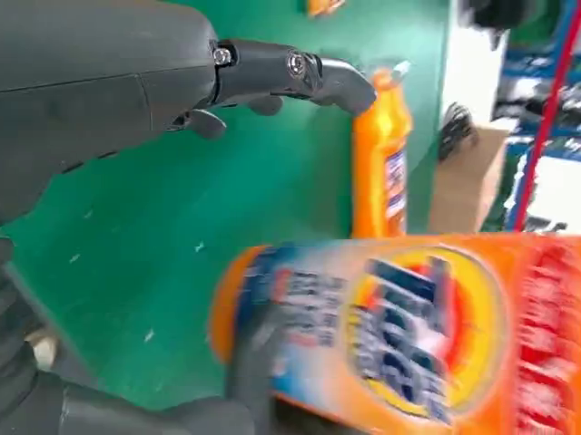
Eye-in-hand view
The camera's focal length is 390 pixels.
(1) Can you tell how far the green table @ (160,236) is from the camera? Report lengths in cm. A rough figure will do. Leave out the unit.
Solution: 29
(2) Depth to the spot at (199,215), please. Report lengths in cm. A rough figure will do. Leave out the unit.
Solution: 32
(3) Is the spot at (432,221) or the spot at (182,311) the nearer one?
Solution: spot at (182,311)
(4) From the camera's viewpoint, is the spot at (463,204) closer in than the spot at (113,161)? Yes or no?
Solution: no
